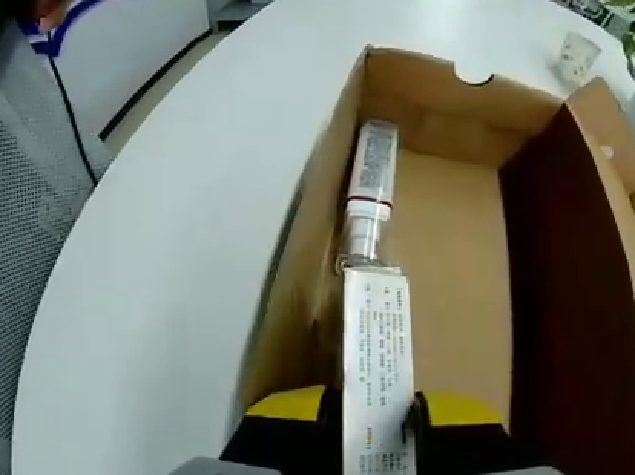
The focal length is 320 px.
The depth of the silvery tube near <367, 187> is 0.19 meters.
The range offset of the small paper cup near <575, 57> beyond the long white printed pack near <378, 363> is 0.23 meters.
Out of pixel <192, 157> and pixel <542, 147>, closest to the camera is pixel <542, 147>.
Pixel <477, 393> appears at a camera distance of 0.15 meters.
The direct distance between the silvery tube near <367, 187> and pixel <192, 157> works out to 0.15 meters.
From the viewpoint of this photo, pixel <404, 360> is 0.11 meters away.
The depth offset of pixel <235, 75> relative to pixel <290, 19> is -0.09 meters.
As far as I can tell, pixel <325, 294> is 0.19 meters from the camera.
